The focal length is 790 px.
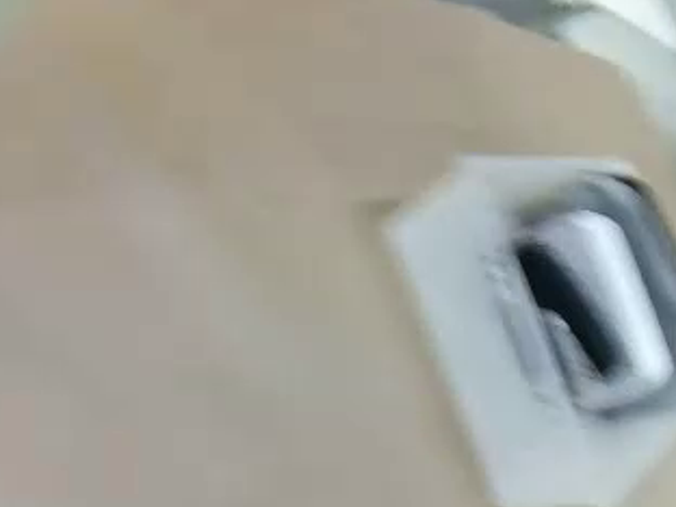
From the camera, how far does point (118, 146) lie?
0.370 m

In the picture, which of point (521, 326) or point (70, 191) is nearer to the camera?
point (70, 191)

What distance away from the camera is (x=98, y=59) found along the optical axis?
0.384 metres

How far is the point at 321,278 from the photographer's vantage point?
43.5 centimetres

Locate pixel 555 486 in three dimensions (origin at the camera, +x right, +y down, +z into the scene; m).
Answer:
(0.129, 0.133, 0.433)

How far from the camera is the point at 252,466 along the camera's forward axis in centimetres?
35.1

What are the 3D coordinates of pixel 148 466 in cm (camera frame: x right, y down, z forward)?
(-8.0, 8.8, 31.4)

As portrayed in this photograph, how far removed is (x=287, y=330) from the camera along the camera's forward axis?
40.1cm

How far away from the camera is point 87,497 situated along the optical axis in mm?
289

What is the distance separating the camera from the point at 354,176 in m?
0.493

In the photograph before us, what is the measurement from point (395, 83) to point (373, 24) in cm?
5.5

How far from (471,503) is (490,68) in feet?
1.368

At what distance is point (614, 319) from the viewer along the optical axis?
54.0 cm

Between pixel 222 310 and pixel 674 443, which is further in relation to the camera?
pixel 674 443

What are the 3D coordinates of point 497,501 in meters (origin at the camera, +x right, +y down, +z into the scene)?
(0.101, 0.154, 0.470)

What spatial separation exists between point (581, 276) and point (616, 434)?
12.7 cm

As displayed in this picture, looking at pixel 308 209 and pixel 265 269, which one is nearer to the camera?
pixel 265 269

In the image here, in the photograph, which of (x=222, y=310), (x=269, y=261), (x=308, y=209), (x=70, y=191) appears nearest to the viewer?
(x=70, y=191)

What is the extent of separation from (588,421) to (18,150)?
1.483ft

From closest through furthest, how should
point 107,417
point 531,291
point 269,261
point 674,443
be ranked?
point 107,417 → point 269,261 → point 531,291 → point 674,443

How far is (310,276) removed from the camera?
43.0cm

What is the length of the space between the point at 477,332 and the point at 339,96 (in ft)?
0.595

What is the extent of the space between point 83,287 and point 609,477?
0.338 metres
